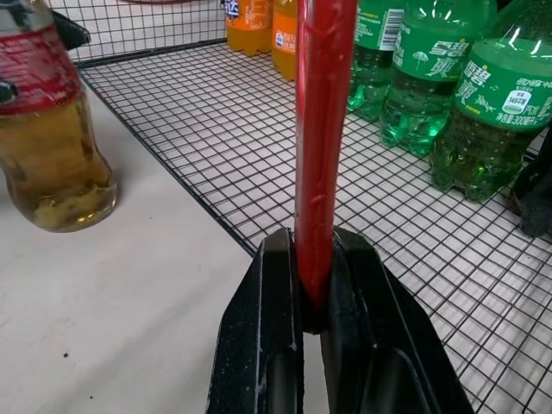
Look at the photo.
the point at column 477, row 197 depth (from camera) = 0.26 m.
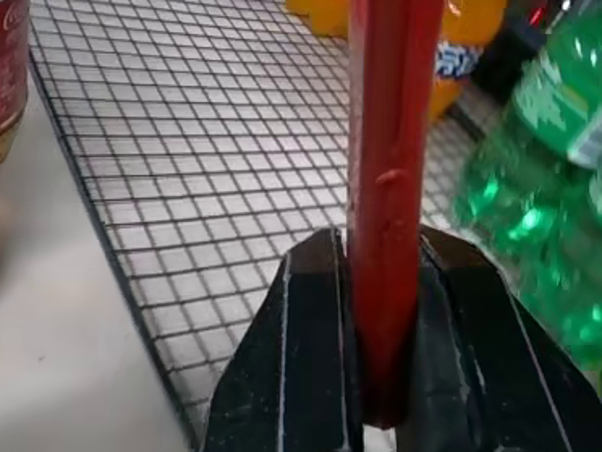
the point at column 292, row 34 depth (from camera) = 0.41 m.
